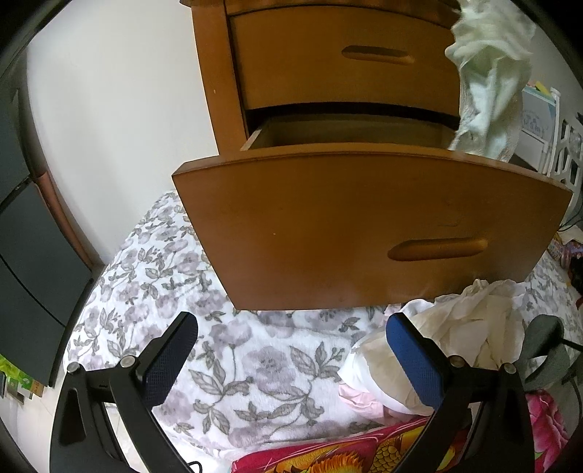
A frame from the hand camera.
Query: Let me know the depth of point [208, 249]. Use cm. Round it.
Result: It's roughly 16 cm from the lens.
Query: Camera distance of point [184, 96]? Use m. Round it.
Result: Approximately 0.56 m.
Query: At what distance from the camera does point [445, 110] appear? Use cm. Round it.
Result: Looks like 23 cm.
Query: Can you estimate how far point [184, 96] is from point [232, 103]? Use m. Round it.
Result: Looks like 0.51 m.
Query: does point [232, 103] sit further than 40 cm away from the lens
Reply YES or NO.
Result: NO.
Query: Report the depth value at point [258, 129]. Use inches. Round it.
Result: About 12 in from the camera.
